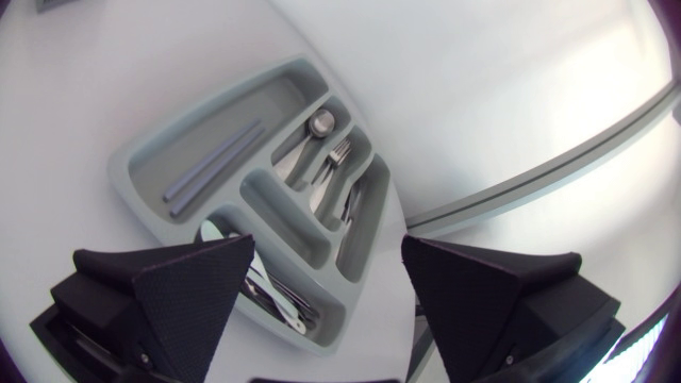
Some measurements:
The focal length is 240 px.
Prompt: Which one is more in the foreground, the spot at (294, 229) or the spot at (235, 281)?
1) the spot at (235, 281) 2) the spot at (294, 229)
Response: 1) the spot at (235, 281)

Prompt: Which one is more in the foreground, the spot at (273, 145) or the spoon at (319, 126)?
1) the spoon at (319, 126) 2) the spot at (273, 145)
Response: 2) the spot at (273, 145)

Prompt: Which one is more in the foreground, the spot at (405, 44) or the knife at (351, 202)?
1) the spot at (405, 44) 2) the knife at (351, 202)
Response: 2) the knife at (351, 202)

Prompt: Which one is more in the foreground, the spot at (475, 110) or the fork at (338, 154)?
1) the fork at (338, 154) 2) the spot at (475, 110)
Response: 1) the fork at (338, 154)

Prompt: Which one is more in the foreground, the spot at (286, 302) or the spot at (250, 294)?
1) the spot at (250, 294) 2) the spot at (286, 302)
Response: 1) the spot at (250, 294)

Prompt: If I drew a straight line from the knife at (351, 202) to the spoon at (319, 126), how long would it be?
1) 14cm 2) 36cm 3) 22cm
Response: 1) 14cm

